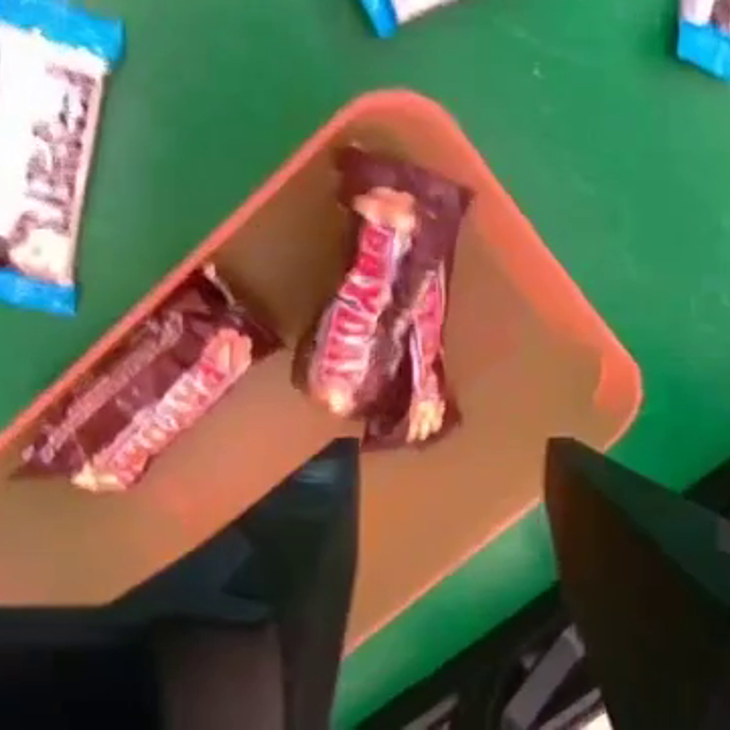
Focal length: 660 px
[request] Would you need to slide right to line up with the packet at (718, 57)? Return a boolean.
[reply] true
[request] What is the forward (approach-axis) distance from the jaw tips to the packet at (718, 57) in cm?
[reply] 15.4 centimetres
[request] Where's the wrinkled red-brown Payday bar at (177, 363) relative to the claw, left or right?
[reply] left
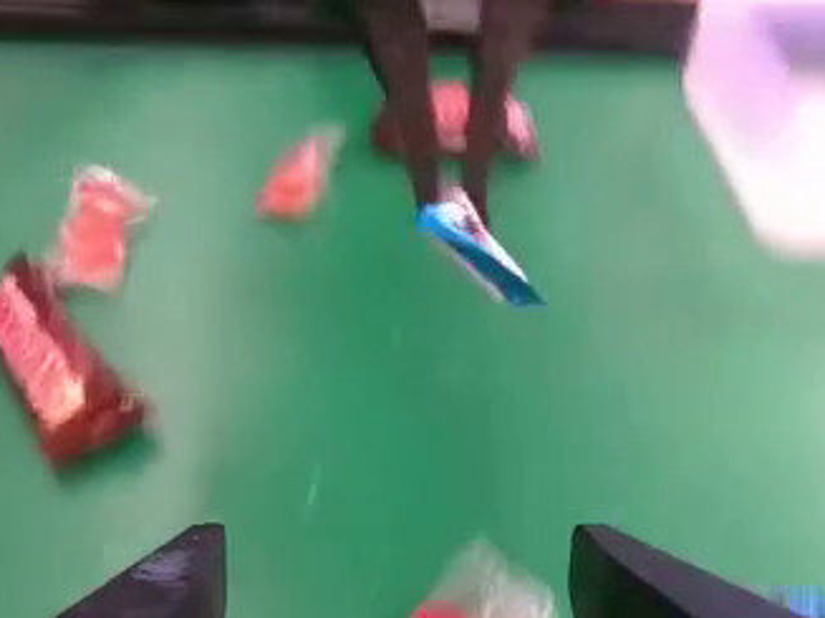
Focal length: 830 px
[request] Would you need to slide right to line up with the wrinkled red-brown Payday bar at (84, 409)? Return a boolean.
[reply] false
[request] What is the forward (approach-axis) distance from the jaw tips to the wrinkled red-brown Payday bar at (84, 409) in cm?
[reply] 17.5 centimetres
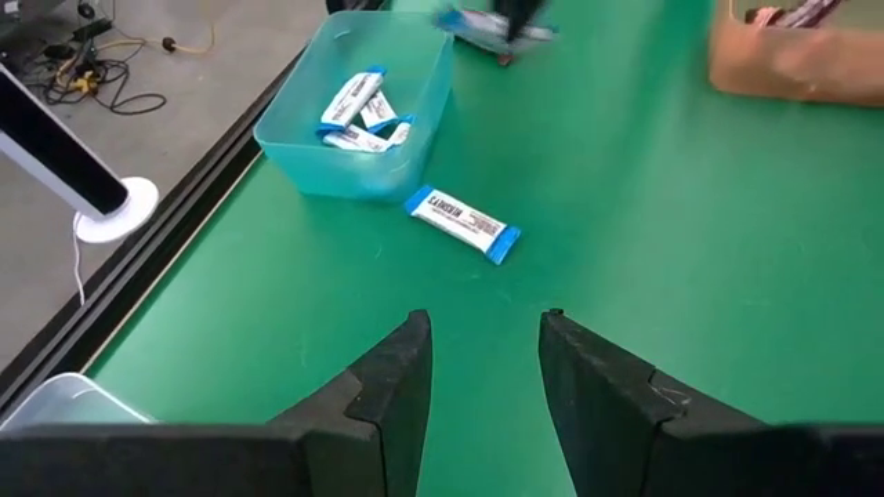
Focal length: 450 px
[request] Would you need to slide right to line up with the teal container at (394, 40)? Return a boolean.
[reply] false
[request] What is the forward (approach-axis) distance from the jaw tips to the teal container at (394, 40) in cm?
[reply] 38.7 centimetres
